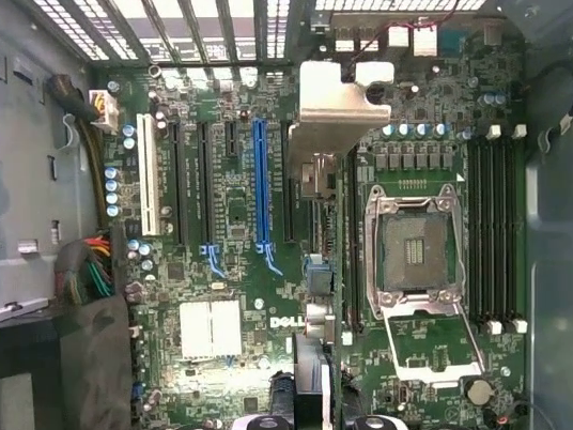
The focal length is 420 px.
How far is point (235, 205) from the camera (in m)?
0.32
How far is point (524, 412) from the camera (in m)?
0.33
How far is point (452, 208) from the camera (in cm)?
32.1
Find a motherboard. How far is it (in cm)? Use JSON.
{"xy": [226, 237], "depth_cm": 31.6}
